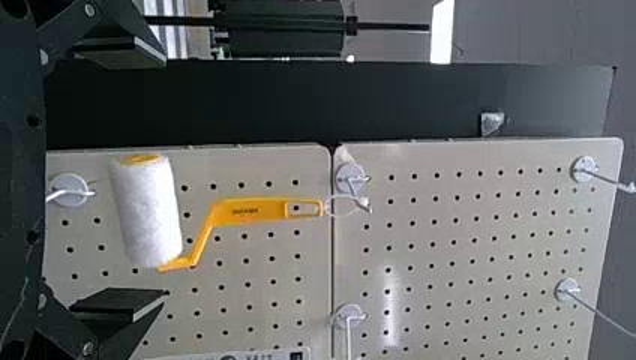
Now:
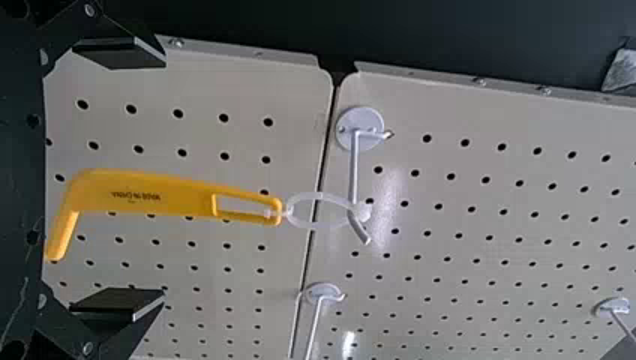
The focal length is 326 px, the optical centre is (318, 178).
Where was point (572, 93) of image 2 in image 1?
[465, 139]
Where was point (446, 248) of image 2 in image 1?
[427, 256]
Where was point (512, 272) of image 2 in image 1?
[481, 269]
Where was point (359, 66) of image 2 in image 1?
[341, 142]
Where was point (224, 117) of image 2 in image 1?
[268, 184]
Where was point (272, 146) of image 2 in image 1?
[299, 197]
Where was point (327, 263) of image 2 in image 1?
[347, 285]
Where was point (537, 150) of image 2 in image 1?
[459, 174]
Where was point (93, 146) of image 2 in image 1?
[186, 215]
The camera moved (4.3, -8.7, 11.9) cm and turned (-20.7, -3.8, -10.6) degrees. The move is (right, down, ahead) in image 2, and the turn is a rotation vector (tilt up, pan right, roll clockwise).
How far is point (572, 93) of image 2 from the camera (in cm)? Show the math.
Match in image 1: (465, 139)
Lens distortion: small
Corrected for the turn = (465, 139) rotated by (20.7, 3.8, 10.6) degrees = (526, 41)
Parallax in y = 41 - 93 = -52 px
Pixels from centre = 41 - 178 = -137 px
Depth = (focal length * move down - pixels from centre * move ahead) / parallax = (326 * (-8.7) - (-137) * 11.9) / (-52) = (-2836.2 - (-1630.3)) / (-52) = -1205.9 / (-52) = 23.2 cm
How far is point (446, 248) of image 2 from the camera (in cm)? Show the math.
Match in image 1: (427, 256)
Lens distortion: small
Corrected for the turn = (427, 256) rotated by (20.7, 3.8, 10.6) degrees = (443, 158)
Parallax in y = 158 - 248 = -90 px
Pixels from centre = 158 - 178 = -20 px
Depth = (focal length * move down - pixels from centre * move ahead) / parallax = (326 * (-8.7) - (-20) * 11.9) / (-90) = (-2836.2 - (-238)) / (-90) = -2598.2 / (-90) = 28.9 cm
